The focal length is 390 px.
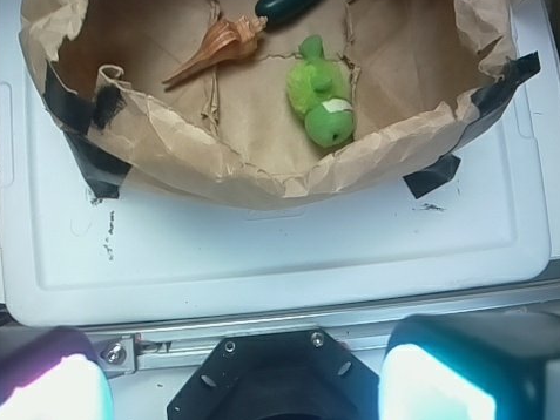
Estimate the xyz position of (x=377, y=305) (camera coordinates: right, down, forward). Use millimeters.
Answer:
(69, 67, 279)

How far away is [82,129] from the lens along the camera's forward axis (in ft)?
0.526

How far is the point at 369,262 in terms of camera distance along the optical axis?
11.06 inches

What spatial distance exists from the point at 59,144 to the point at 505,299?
343 millimetres

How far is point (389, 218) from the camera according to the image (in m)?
0.286

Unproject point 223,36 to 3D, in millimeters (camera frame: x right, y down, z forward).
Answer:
(-36, -115, 254)

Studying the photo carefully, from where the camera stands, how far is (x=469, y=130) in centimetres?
17.7

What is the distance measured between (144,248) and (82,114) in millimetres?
128

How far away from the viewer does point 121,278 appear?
25.8 centimetres

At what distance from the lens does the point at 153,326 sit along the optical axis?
258 millimetres

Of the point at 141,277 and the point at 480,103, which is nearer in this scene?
the point at 480,103

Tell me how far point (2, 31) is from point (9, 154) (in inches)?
3.93

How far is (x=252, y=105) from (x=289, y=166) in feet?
0.169

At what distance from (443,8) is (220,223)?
216 millimetres

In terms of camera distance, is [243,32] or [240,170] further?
[243,32]

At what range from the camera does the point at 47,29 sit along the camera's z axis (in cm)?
16.1

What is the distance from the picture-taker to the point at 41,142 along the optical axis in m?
0.258

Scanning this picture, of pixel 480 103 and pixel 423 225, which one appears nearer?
pixel 480 103

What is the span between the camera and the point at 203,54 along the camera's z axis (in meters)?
0.258

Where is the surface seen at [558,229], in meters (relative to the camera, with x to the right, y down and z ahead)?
(0.211, 0.014, 0.302)

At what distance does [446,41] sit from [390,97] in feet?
0.177
